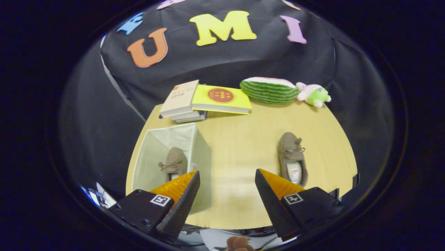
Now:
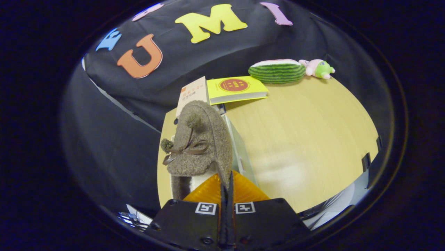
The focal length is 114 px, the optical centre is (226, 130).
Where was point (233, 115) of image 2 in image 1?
[210, 124]
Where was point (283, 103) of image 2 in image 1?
[262, 122]
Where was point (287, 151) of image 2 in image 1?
[248, 170]
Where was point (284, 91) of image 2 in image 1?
[269, 110]
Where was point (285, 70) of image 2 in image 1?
[274, 90]
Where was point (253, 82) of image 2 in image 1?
[240, 97]
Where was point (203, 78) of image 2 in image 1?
[196, 81]
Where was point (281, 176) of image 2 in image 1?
[236, 191]
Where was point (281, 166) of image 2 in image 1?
[238, 181]
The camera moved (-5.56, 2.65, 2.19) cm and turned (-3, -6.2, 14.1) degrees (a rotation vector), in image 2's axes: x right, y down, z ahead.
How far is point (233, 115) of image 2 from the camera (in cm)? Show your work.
In image 1: (210, 124)
Lens distortion: small
With the camera's turn undone = (210, 124) rotated by (3, 6.2, -14.1) degrees = (221, 121)
Shift in x = 221 - 233 = -12 px
Pixels from centre = 221 - 226 = -5 px
Depth = (focal length * move right - pixels from centre * move ahead) / shift = (114 * (-5.56) - (-5) * 2.19) / (-12) = (-633.84 - (-10.95)) / (-12) = -622.89 / (-12) = 51.9 cm
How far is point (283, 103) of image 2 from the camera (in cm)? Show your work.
In image 1: (262, 122)
Lens distortion: too large to triangulate
Depth by eye ≈ 44.0 cm
